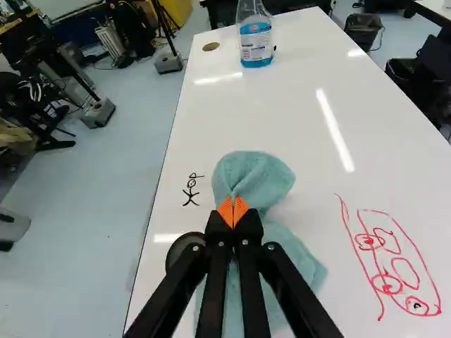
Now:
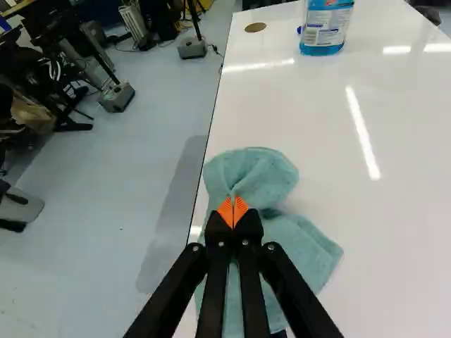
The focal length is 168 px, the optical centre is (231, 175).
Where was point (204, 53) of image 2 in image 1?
[180, 68]
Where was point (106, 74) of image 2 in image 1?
[86, 92]
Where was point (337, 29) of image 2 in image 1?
[264, 47]
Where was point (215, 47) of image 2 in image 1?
hidden
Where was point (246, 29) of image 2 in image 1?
[203, 49]
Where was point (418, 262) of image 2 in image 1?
[298, 196]
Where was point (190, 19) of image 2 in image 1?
[165, 36]
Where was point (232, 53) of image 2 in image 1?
[194, 70]
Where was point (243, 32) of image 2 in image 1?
[201, 51]
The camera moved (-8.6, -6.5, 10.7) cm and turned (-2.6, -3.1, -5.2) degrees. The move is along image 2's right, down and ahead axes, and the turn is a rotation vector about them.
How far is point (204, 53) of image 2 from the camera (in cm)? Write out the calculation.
Match in image 1: (180, 68)
Lens distortion: small
With the camera's turn undone = (180, 68) rotated by (2.6, 3.1, 5.2) degrees = (199, 55)
Parallax in x = 199 − 204 = -5 px, too small to triangulate
Depth by eye ≈ 216.0 cm
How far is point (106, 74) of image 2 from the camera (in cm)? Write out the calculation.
Match in image 1: (86, 92)
Lens distortion: small
With the camera's turn undone = (86, 92) rotated by (2.6, 3.1, 5.2) degrees = (106, 74)
Parallax in x = 106 − 106 = 0 px, too small to triangulate
Depth by eye ≈ 236.3 cm
